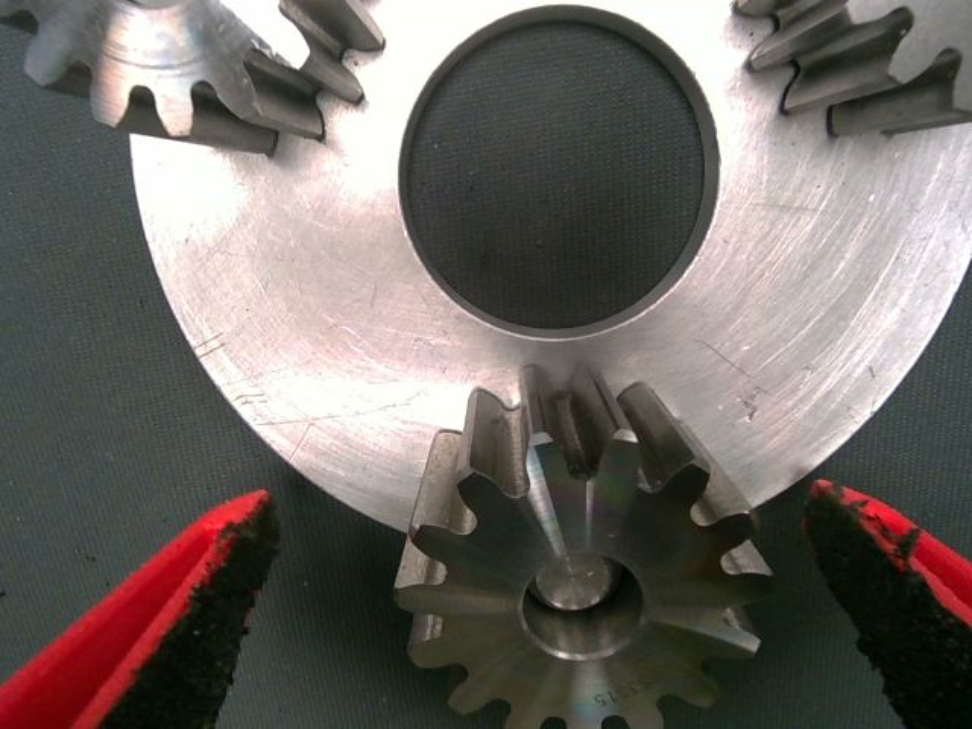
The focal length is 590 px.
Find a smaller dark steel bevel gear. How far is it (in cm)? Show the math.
Position in the image: (562, 576)
Edges: (415, 514), (747, 602)
Span in pixels = √((747 - 415)² + (602 - 514)²) = 343 px
Physical span ≈ 4.8 cm
Distance = focal length · physical span / span in pixels = 590 · 4.8 / 343 = 8.3 cm
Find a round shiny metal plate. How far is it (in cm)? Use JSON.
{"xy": [814, 287], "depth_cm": 9.7}
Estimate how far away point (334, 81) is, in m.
0.08
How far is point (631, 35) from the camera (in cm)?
8.9
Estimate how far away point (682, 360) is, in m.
0.10
